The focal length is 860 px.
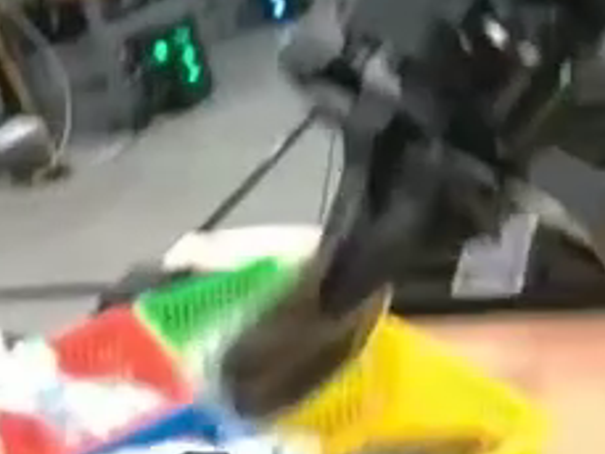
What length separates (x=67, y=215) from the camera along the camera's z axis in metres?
3.920

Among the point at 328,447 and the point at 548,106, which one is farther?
the point at 328,447

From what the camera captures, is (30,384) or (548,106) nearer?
(548,106)

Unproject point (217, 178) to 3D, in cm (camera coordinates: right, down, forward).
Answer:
(-37.2, -21.0, 395.3)

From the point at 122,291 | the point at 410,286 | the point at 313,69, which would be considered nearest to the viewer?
the point at 313,69

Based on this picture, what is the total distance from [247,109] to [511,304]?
4388 mm

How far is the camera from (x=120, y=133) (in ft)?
16.700

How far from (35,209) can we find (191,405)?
12.474ft

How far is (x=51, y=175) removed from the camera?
4.560 metres

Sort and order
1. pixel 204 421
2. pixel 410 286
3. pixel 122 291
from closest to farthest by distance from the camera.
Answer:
pixel 204 421 < pixel 410 286 < pixel 122 291

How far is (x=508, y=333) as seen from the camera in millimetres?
573

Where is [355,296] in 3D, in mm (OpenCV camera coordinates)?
(23, 30, 360)

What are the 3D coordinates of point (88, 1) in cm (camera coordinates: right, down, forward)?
(-115.9, -122.1, 494.3)

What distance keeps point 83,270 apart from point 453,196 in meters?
3.064

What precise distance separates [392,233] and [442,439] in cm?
15.3

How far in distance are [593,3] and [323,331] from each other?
177mm

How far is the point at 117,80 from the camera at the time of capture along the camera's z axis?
4991mm

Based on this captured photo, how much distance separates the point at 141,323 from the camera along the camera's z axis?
22.83 inches

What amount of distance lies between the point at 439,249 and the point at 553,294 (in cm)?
25.0

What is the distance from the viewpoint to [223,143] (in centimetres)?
441.3

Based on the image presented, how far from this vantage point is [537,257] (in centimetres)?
60.8

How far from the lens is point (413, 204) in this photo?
1.152ft

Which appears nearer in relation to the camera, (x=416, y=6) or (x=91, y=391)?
(x=416, y=6)
